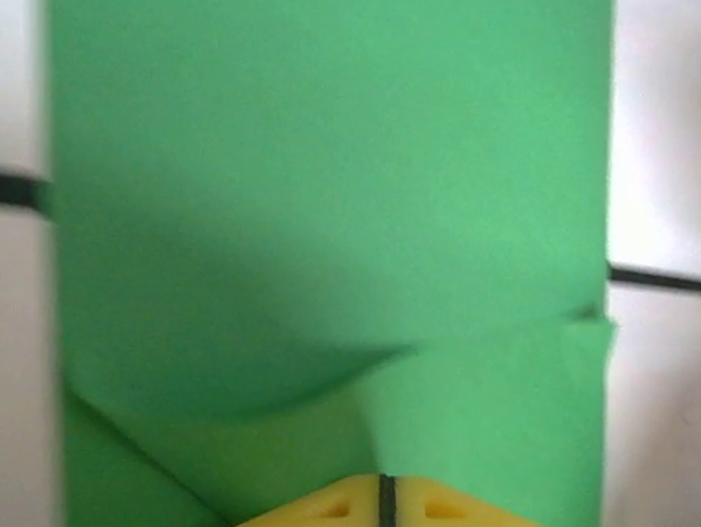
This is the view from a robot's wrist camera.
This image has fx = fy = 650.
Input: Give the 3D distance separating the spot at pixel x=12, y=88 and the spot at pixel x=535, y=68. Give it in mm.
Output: 84
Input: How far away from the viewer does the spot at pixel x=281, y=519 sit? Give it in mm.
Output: 77
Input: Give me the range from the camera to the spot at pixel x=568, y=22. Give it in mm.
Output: 120
